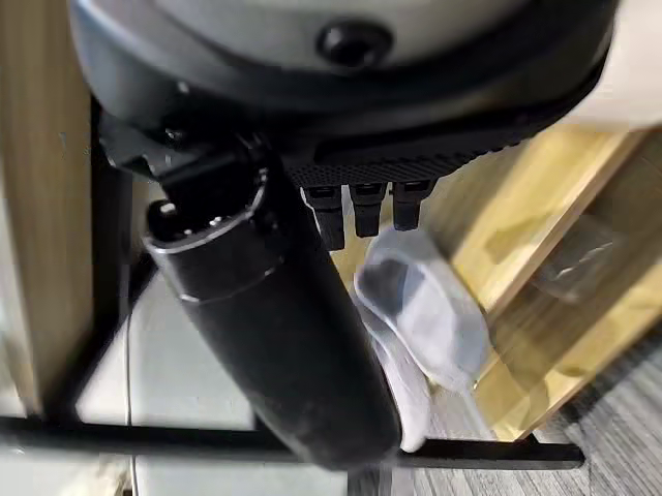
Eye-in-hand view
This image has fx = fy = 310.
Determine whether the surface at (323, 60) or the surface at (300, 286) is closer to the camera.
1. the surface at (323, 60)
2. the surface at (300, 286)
1.
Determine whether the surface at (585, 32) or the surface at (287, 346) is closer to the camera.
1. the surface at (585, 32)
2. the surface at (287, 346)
1.
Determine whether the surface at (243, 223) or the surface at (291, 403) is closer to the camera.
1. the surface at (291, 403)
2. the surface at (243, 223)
2.
